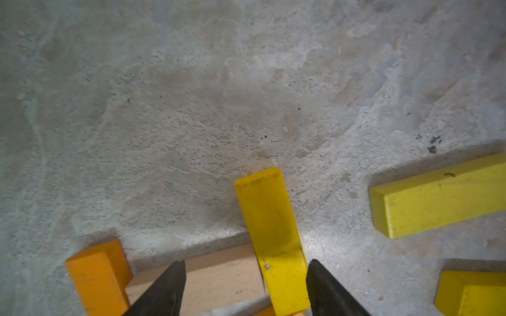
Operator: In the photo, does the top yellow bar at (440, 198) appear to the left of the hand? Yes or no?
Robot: no
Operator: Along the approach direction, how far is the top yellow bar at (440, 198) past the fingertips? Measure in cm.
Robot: 2.5 centimeters
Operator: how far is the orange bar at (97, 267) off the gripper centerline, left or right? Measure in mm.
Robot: left: 94 millimeters
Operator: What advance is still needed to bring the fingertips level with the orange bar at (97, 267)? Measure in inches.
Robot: 0.4 inches
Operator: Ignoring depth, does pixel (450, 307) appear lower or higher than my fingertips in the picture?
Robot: lower
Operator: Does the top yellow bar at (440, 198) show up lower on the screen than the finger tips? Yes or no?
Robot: no
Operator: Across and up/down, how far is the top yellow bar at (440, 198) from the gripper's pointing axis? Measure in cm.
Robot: right: 11.8 centimeters, up: 2.4 centimeters
